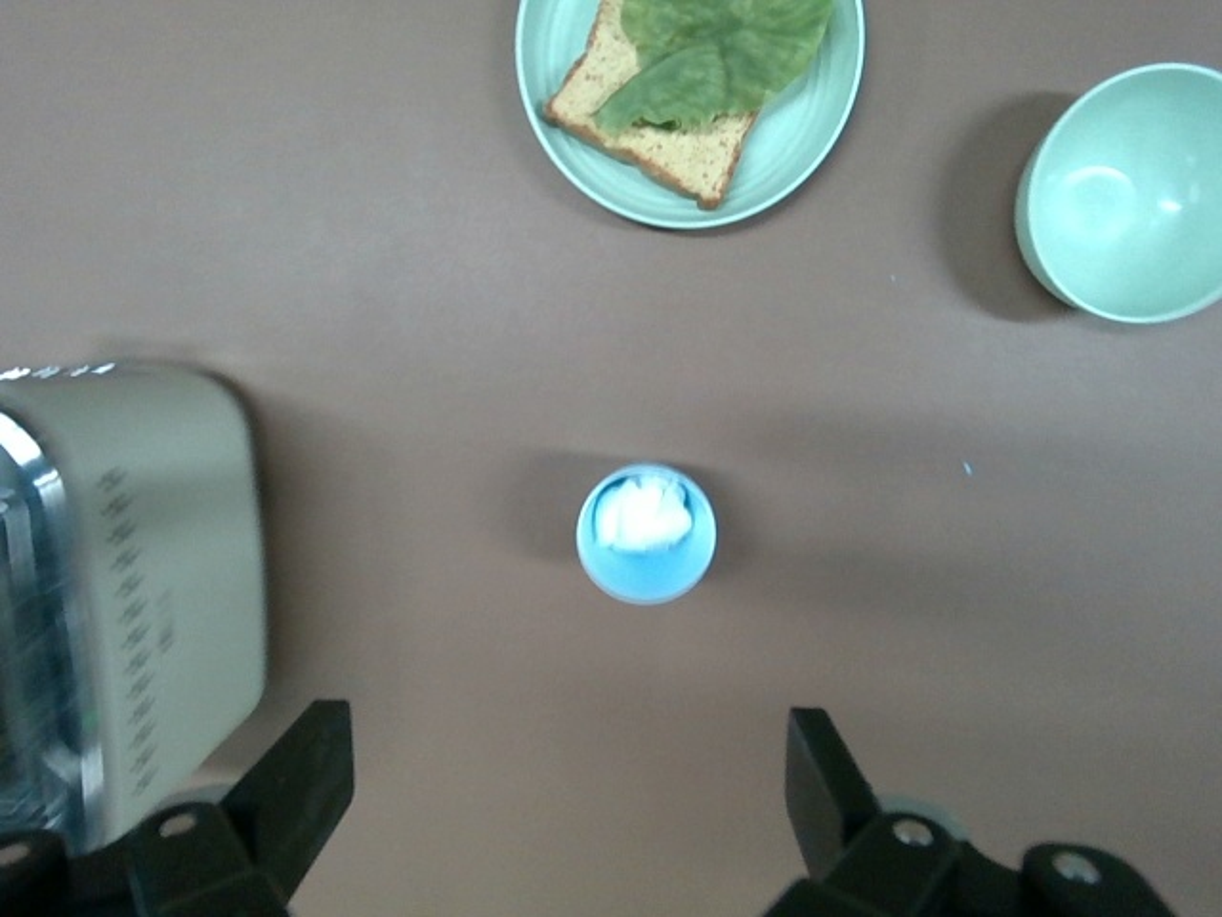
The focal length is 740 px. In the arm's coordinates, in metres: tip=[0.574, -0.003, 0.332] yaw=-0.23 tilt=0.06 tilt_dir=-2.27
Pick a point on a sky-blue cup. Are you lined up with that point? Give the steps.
Sky-blue cup: at (655, 574)
Spot straight below the gripper: (613, 499)
Gap right in the image ~ 0.026 m
Gap up in the image ~ -0.044 m
Image right, in the arm's axes = (cos(yaw), sin(yaw)) = (cos(-0.23), sin(-0.23)) = (0.974, -0.228)
Image up, in the arm's axes = (-sin(yaw), cos(yaw)) = (0.228, 0.974)
Move = gap right * image right + gap up * image up = 0.026 * (0.974, -0.228) + (-0.044) * (0.228, 0.974) = (0.015, -0.049) m
Target = tip + move = (0.574, -0.003) + (0.015, -0.049) = (0.589, -0.052) m
Distance to move = sqrt(0.015**2 + (-0.049)**2) = 0.051 m
Lined up (within 0.02 m)? 0.051 >= 0.02, so no
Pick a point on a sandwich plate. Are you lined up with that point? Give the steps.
Sandwich plate: at (799, 125)
Spot straight below the gripper: (613, 499)
Gap right in the image ~ 0.115 m
Gap up in the image ~ 0.222 m
Image right, in the arm's axes = (cos(yaw), sin(yaw)) = (cos(-0.23), sin(-0.23)) = (0.974, -0.228)
Image up, in the arm's axes = (-sin(yaw), cos(yaw)) = (0.228, 0.974)
Move = gap right * image right + gap up * image up = 0.115 * (0.974, -0.228) + 0.222 * (0.228, 0.974) = (0.163, 0.190) m
Target = tip + move = (0.574, -0.003) + (0.163, 0.190) = (0.737, 0.187) m
Distance to move = sqrt(0.163**2 + 0.190**2) = 0.250 m
Lined up (within 0.02 m)? 0.250 >= 0.02, so no
